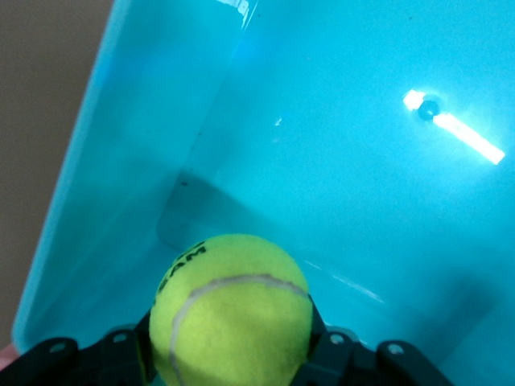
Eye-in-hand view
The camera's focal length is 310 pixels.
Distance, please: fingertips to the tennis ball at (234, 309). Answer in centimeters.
6.6cm

